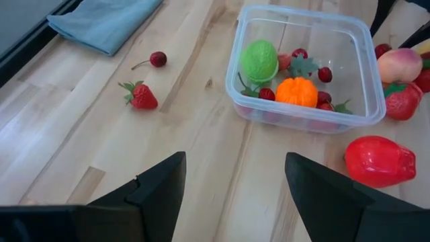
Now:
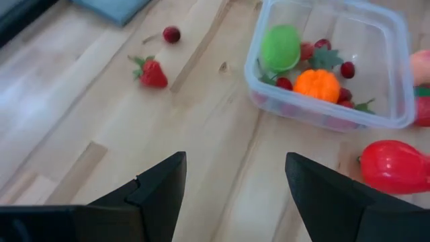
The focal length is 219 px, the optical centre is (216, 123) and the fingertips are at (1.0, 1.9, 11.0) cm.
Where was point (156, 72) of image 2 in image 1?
[145, 95]
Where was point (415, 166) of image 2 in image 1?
[394, 158]
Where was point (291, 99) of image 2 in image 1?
[274, 107]
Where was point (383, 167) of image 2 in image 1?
[365, 162]
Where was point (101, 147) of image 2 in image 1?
[98, 171]
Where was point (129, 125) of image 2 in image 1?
[123, 147]
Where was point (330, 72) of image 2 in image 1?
[307, 79]
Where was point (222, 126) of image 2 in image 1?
[212, 139]
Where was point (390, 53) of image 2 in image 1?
[360, 56]
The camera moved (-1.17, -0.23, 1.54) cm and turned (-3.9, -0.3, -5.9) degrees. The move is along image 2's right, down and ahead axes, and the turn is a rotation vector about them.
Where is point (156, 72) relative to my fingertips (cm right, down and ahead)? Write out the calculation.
In image 1: (145, 95)
Lens distortion: small
With the camera's turn undone = (145, 95) rotated by (3.9, 0.3, 5.9) degrees = (149, 73)
Parallax in x = 149 − 156 = -7 px, too small to triangulate
Depth ≈ 26.2 cm
Right of the camera ≈ -7.3 cm
Down from the camera ≈ -6.2 cm
From the fingertips = (right, down, depth) − fingertips = (-7.3, -6.2, 26.2) − (1.0, 1.9, 11.0) = (-8.3, -8.1, 15.2) cm
Between the fingers? no
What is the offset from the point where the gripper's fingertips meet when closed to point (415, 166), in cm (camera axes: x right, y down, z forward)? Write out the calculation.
In image 1: (394, 158)
Lens distortion: small
With the camera's turn undone = (394, 158) rotated by (3.9, 0.3, 5.9) degrees = (390, 161)
Parallax in x = 390 − 415 = -25 px
Pixels from centre = 390 − 216 = 174 px
Depth = (focal length × move right − pixels from centre × move ahead) ÷ parallax = (219 × (-1.17) − 174 × 1.54) ÷ (-25) = (-256.23 − 267.96) ÷ (-25) = -524.19 ÷ (-25) = 21.0 cm
Right of the camera ≈ 19.4 cm
Down from the camera ≈ 4.1 cm
From the fingertips = (right, down, depth) − fingertips = (19.4, 4.1, 21.0) − (1.0, 1.9, 11.0) = (18.4, 2.2, 10.0) cm
Between the fingers? no
